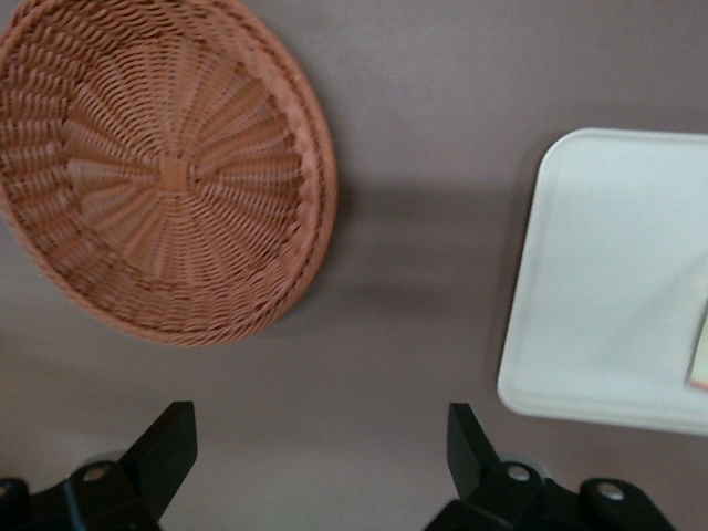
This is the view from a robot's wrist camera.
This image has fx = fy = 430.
[request] If the gripper moves 30 cm in the direction it points, is it still short of the basket at (168, 179), or not? Return a boolean.
[reply] false
[request] Relative to the gripper's current aim, how far over and up or down is the basket at (168, 179)?
[reply] 15.4 cm left / 9.6 cm up
